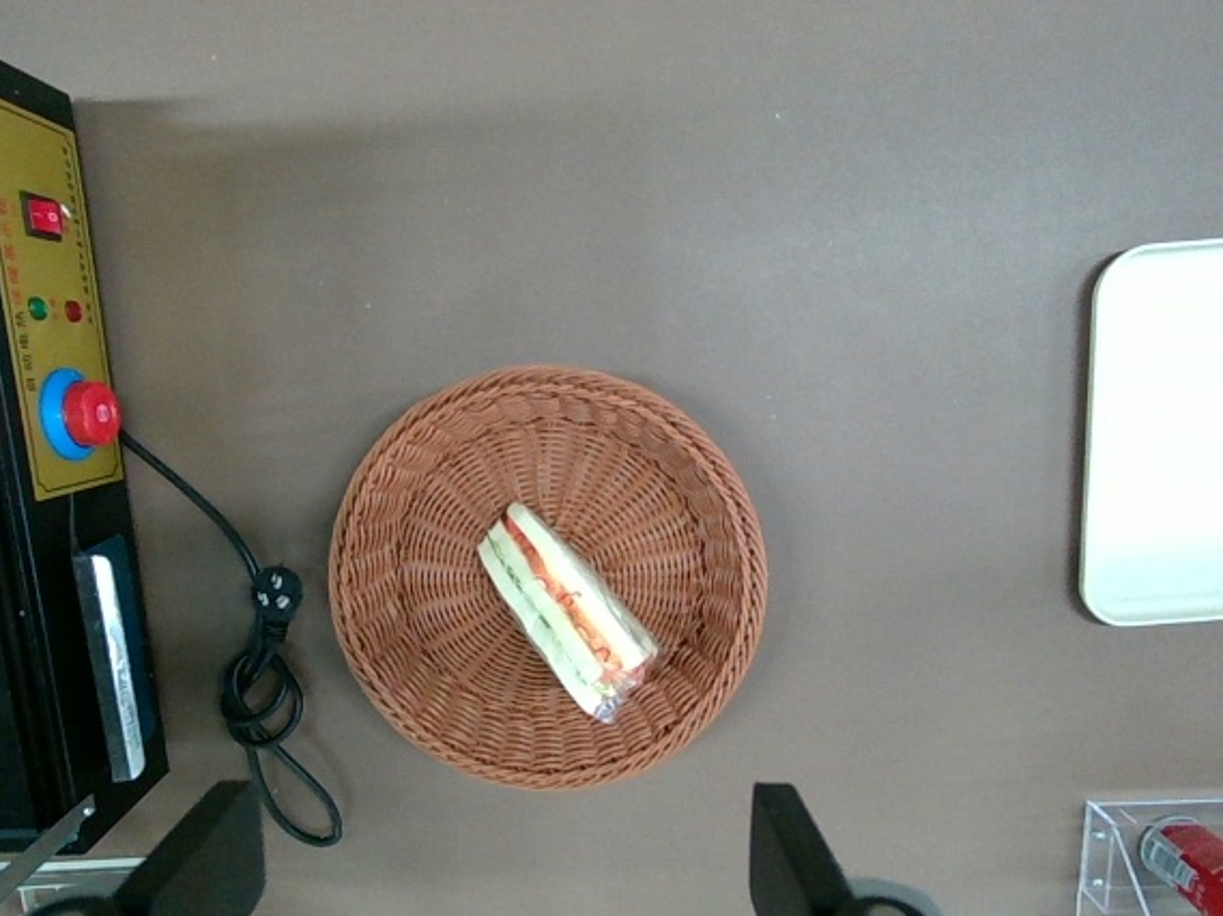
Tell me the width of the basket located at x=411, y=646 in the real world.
about 29.0 centimetres
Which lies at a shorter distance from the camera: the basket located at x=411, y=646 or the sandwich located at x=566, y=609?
the sandwich
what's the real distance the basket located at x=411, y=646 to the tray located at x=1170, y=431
about 55.6 centimetres
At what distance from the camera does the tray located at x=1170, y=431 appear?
about 57.8 centimetres
